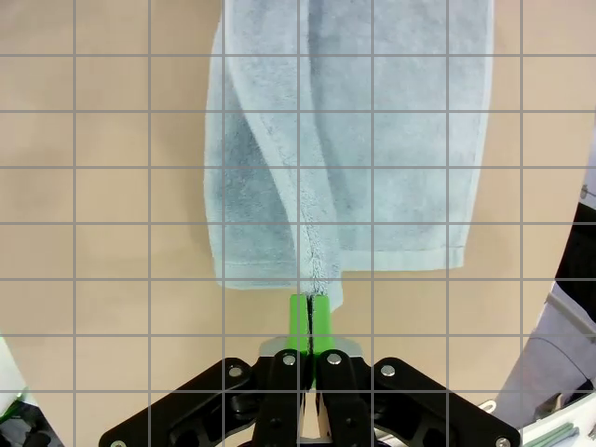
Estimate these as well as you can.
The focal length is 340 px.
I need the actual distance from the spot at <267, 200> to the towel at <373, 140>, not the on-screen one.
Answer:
About 82 millimeters apart.
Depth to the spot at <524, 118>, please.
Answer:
Somewhere near 224 millimeters.
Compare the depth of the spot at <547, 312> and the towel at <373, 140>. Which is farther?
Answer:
Farther: the spot at <547, 312>
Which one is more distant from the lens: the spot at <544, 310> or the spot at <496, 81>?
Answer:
My answer is the spot at <544, 310>.
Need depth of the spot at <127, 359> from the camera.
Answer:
That's 264 millimeters.
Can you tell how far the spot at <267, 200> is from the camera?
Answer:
Close to 199 millimeters.
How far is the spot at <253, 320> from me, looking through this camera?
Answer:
I'd estimate 261 millimeters.
